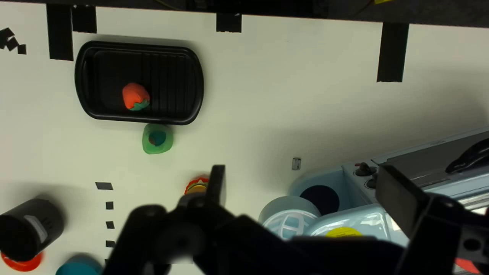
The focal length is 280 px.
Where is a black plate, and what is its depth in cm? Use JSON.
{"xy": [162, 67], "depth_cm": 56.5}
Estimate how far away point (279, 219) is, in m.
0.450
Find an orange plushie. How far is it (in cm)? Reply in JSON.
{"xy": [135, 94], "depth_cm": 54.1}
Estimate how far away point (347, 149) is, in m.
0.595
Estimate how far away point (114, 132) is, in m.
0.611
